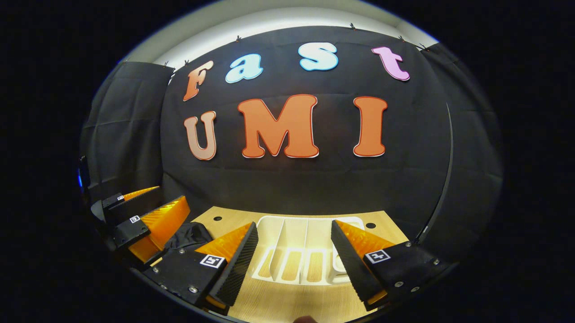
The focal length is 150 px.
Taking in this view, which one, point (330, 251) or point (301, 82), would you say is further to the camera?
point (301, 82)

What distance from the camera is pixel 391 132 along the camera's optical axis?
518 mm

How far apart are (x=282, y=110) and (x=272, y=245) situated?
2.106ft

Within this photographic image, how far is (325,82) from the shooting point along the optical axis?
0.522m

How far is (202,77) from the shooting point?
638 millimetres

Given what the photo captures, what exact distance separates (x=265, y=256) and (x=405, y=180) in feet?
2.476

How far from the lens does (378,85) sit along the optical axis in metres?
0.466

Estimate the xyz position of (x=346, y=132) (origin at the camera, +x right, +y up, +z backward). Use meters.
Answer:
(0.243, 0.160, -0.565)

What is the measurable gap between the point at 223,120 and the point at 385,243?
31.82 inches

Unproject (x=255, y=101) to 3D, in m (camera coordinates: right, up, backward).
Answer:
(-0.159, 0.346, -0.607)

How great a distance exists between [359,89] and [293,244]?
2.518 ft

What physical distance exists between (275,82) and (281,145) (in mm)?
349

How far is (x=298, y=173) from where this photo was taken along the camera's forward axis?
662 mm

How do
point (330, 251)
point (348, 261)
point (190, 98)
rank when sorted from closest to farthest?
point (348, 261) → point (330, 251) → point (190, 98)

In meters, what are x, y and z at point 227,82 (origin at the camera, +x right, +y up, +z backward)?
(-0.338, 0.519, -0.614)

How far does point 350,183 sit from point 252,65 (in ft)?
2.777

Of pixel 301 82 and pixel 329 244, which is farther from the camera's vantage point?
pixel 301 82

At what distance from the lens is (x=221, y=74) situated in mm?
605

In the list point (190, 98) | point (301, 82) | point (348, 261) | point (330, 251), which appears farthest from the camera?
point (190, 98)

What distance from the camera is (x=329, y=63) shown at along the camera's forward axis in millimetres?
492

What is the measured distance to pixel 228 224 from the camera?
2.240ft

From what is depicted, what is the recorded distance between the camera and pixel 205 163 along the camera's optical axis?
30.25 inches

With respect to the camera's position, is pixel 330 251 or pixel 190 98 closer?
pixel 330 251
